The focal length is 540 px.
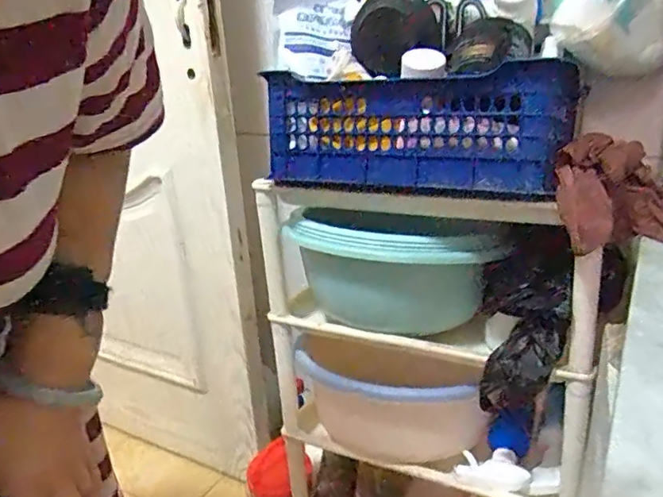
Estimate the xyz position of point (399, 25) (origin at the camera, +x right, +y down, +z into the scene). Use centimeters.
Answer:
(8.0, -26.1, 63.1)

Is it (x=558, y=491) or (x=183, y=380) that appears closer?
(x=558, y=491)

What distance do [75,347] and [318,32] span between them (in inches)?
19.57

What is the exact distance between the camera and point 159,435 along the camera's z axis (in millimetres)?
1273

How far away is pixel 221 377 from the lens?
1117 mm

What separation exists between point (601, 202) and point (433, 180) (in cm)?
17.8

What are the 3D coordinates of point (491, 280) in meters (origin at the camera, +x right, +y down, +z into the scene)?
(0.198, 0.040, 0.656)

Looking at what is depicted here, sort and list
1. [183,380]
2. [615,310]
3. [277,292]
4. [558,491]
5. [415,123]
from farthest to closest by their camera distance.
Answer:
1. [183,380]
2. [277,292]
3. [558,491]
4. [415,123]
5. [615,310]

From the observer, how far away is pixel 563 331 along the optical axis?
59.9cm

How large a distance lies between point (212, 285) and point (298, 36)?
1.714 ft

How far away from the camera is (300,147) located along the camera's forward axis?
683 mm

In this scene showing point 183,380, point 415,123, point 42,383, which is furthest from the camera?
point 183,380

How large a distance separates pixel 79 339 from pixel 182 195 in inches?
25.97

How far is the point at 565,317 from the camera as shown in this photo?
59.4cm

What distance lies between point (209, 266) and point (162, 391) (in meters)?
0.373

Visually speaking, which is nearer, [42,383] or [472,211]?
[42,383]

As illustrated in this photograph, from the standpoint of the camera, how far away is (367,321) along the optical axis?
0.729 m

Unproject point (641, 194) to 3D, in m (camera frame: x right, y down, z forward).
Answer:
(0.336, -0.059, 0.567)

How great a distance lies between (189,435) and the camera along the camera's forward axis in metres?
1.244

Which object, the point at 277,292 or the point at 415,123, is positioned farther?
the point at 277,292

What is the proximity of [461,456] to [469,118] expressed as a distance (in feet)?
1.520

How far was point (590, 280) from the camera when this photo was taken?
0.573 metres

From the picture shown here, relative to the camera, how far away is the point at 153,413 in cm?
126.0
